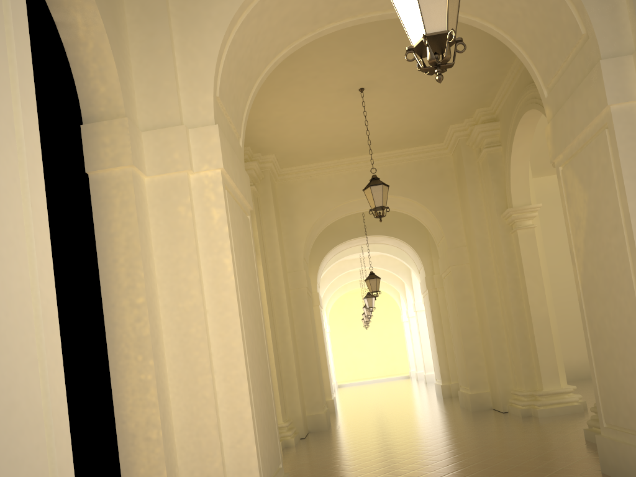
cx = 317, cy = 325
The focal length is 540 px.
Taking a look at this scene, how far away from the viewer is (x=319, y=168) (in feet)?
44.7

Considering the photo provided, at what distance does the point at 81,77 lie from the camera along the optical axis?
15.7 feet

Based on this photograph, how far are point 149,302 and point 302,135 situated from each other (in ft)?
26.7

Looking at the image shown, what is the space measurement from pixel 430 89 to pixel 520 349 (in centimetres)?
554

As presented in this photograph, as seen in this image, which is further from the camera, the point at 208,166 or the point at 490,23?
the point at 490,23

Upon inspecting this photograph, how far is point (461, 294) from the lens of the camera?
1330 centimetres

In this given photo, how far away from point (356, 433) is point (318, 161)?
667 centimetres

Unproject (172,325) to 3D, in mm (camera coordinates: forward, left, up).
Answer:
(4978, 1327, 1)

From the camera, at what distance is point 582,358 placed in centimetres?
1734

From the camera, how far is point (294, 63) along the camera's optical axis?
8973mm

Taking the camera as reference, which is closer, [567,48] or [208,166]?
[208,166]

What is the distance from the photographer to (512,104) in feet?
34.9

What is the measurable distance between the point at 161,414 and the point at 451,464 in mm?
4443

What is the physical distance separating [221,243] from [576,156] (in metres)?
3.82

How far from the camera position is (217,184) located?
5.13m

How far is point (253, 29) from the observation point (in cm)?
569

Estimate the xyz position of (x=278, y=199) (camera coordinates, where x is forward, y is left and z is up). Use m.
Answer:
(13.79, 1.00, 3.20)

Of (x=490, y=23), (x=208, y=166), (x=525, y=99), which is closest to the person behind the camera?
(x=208, y=166)

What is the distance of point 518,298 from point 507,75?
438 cm

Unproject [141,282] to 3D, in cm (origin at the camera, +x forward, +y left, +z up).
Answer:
(472, 153, 37)

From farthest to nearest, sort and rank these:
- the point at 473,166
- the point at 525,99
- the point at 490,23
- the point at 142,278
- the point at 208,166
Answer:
1. the point at 473,166
2. the point at 525,99
3. the point at 490,23
4. the point at 208,166
5. the point at 142,278

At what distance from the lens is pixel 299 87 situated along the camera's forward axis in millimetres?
9772

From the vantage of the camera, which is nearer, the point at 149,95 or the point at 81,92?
the point at 81,92
